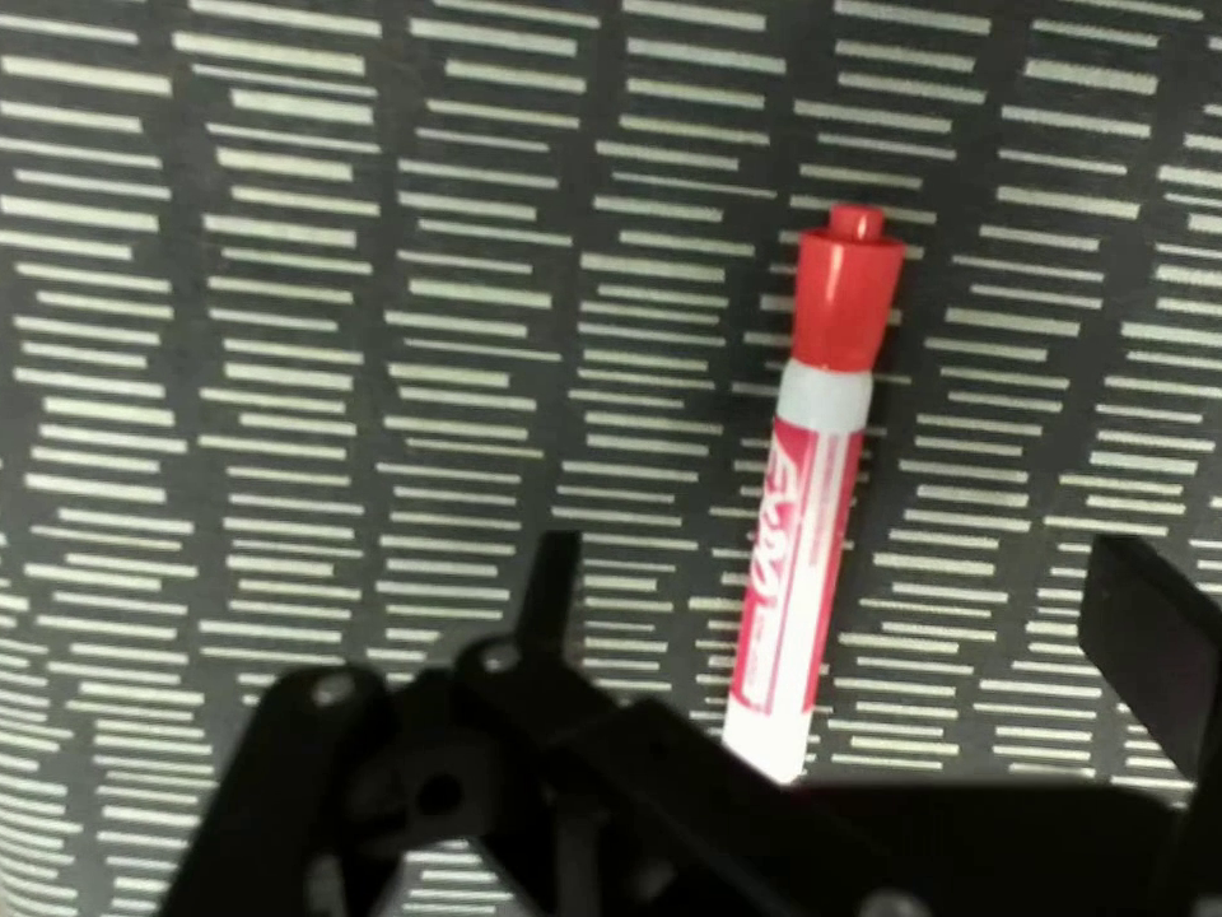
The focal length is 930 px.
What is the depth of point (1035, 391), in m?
0.191
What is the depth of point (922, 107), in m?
0.167
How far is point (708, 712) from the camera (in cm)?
22.1
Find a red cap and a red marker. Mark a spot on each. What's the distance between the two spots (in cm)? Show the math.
Red cap: at (848, 299), depth ≈ 16.3 cm
Red marker: at (814, 498), depth ≈ 18.2 cm
Difference across the image ≈ 3.6 cm
Depth difference = 18.2 − 16.3 = 1.9 cm
Total distance = √(difference across the image² + depth difference²) = √(3.6² + 1.9²) = 4.1 cm
